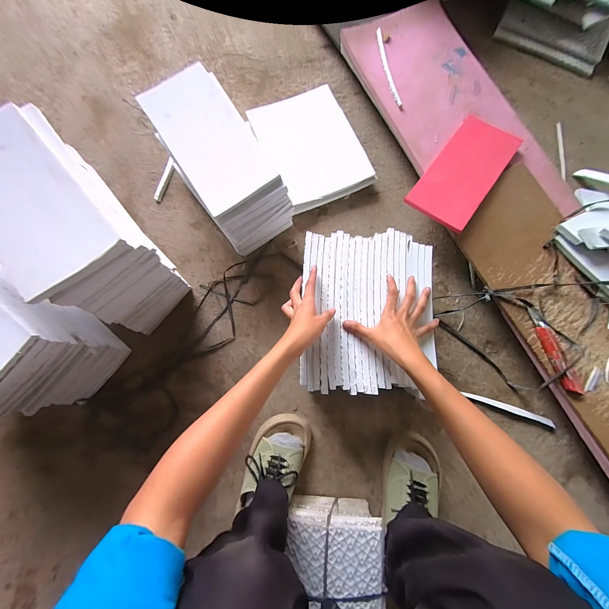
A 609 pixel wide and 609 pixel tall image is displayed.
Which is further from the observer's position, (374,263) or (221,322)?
(221,322)

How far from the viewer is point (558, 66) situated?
692 mm

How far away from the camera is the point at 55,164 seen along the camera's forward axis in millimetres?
359

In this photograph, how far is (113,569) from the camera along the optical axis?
15.8 centimetres

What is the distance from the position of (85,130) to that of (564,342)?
1177mm

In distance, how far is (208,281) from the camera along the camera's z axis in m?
0.59

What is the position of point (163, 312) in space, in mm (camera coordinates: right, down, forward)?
(-296, 17, 544)

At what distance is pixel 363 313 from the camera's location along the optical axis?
1.454 ft

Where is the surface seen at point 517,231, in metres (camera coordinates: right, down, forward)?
(0.436, -0.149, 0.532)

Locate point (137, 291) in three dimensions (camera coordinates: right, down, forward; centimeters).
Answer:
(-28.3, -2.1, 44.0)

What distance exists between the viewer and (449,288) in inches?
23.02

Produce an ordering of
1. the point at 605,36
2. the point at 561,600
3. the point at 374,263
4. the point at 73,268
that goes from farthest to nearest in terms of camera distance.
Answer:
the point at 605,36
the point at 374,263
the point at 73,268
the point at 561,600

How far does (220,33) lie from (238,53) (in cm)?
8.4

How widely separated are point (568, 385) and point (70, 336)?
33.89 inches

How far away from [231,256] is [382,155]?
0.45 m

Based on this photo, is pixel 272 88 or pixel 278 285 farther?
pixel 272 88

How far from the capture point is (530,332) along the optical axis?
1.659 ft

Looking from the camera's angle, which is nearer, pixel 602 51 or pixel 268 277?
pixel 268 277

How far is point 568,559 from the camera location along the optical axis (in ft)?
0.65

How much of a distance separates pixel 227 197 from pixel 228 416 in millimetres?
346

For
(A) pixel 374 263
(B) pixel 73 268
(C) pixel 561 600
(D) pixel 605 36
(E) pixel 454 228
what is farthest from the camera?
(D) pixel 605 36

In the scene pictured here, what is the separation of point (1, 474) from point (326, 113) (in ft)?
3.34

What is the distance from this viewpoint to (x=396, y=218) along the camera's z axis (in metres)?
0.62
